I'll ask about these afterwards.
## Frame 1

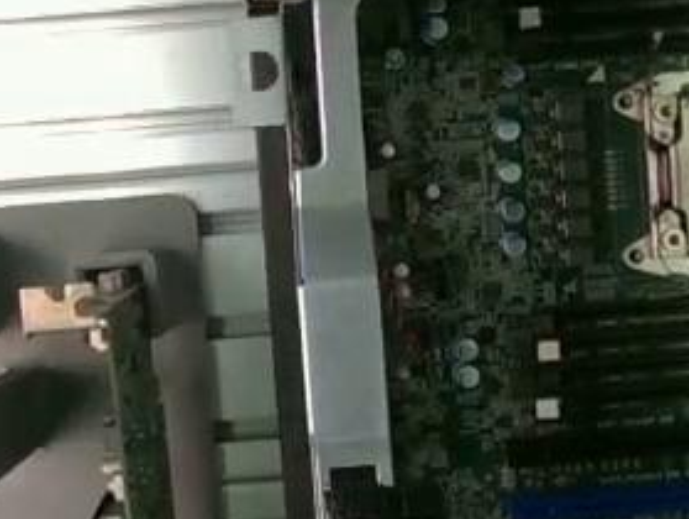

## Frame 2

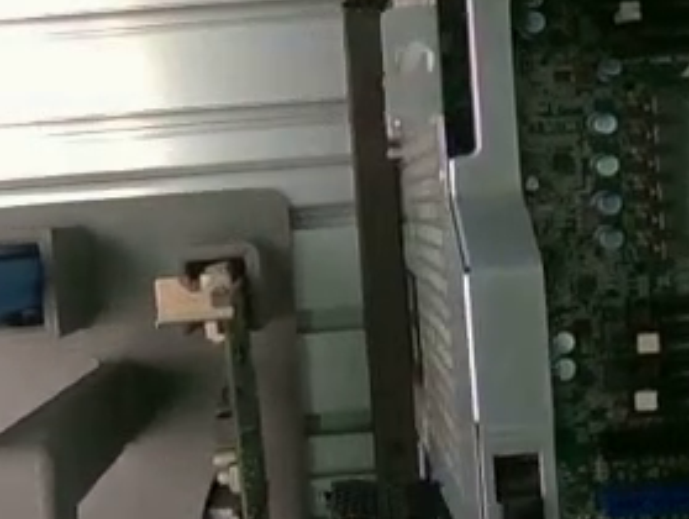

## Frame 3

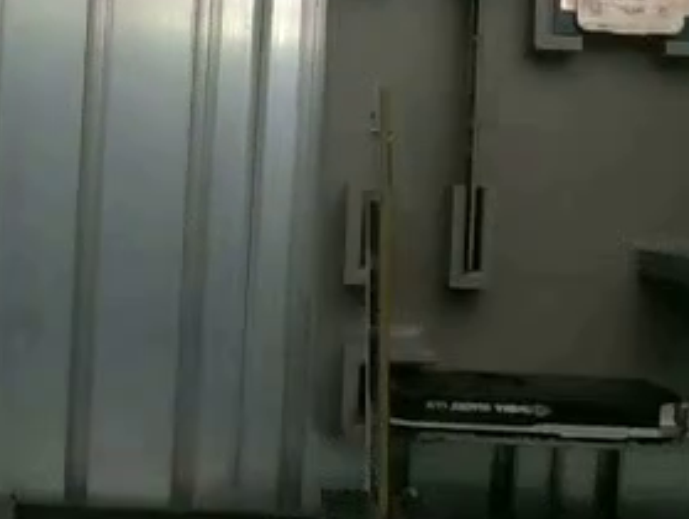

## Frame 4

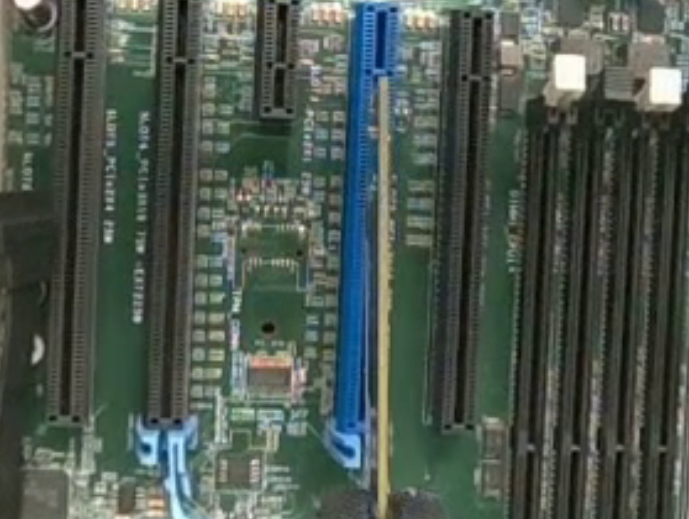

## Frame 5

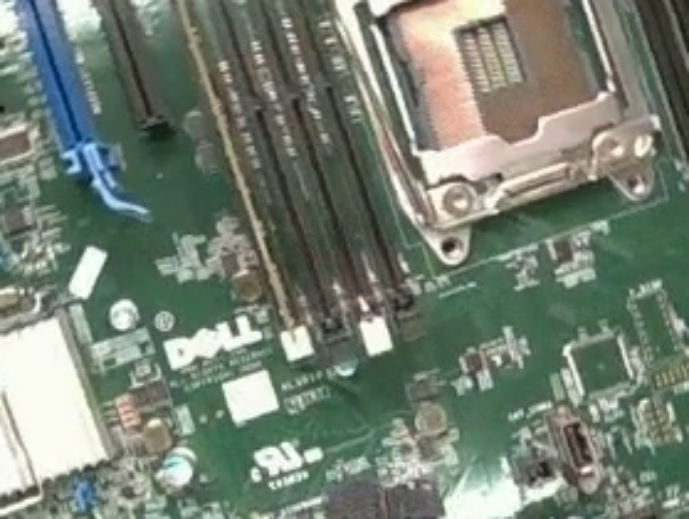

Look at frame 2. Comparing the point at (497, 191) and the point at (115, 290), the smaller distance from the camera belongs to the point at (497, 191).
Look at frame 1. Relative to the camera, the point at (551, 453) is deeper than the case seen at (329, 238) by 15 cm.
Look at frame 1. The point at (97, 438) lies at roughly 37 cm from the camera.
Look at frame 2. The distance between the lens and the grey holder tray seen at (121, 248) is 36 cm.
